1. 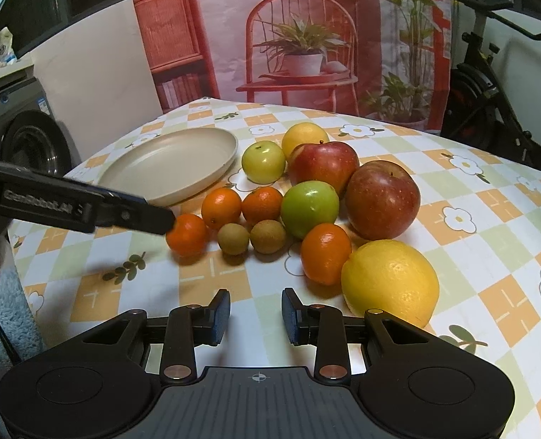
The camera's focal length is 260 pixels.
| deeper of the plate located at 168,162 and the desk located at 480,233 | plate |
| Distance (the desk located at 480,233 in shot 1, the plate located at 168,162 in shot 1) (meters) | 0.40 |
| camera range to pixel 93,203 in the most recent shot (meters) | 0.10 |
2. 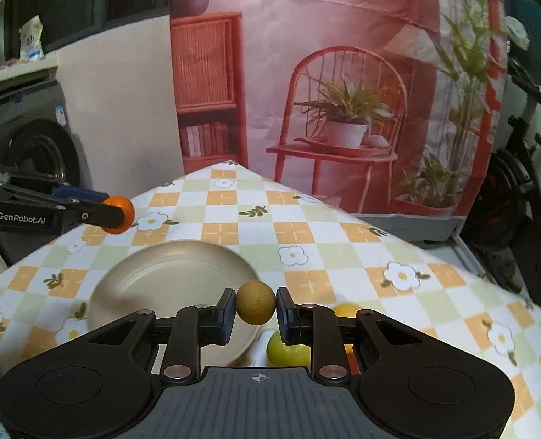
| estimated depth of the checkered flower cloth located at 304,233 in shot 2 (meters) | 0.40 |
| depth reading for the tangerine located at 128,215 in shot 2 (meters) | 0.21 |
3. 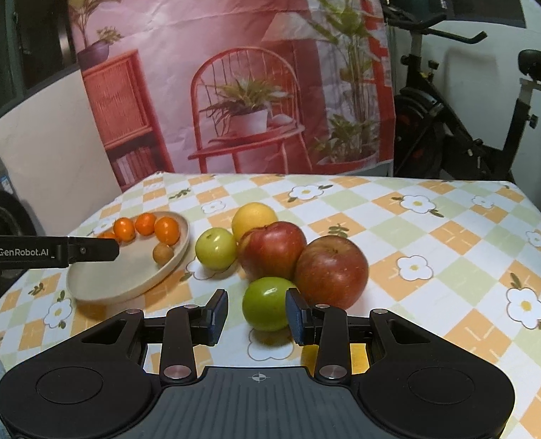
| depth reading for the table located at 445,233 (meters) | 0.28 |
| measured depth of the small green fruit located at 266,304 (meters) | 0.18 |
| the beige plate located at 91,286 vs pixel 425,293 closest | pixel 425,293 |
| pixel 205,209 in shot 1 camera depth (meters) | 0.23 |
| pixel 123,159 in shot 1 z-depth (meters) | 0.35 |
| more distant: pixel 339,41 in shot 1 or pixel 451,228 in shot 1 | pixel 339,41 in shot 1 |
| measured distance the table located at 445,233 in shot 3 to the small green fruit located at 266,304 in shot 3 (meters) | 0.24 |
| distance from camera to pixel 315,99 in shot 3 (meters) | 0.97 |
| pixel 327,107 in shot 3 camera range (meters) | 1.00 |
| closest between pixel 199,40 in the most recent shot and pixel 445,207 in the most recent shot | pixel 445,207 in the most recent shot |
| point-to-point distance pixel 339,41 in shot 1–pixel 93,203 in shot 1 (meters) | 0.98 |
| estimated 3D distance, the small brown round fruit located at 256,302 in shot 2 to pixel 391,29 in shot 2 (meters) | 0.87 |
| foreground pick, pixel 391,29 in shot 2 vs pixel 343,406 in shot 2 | pixel 343,406 in shot 2 |
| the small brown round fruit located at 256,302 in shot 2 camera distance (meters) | 0.13 |
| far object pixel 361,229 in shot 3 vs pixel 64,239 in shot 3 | pixel 361,229 in shot 3 |
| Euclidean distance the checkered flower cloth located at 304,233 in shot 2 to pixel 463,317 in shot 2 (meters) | 0.27 |
